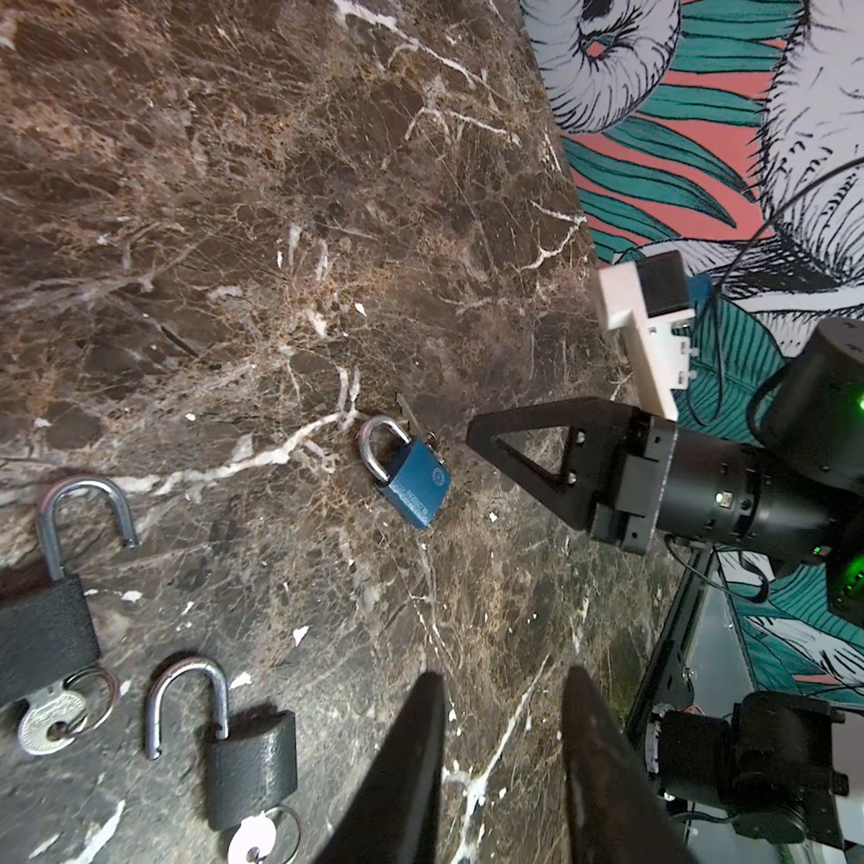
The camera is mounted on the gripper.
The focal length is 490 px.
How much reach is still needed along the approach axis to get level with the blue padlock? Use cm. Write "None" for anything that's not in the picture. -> 16.7 centimeters
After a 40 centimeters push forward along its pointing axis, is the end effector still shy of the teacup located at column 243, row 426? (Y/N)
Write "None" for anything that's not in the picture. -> None
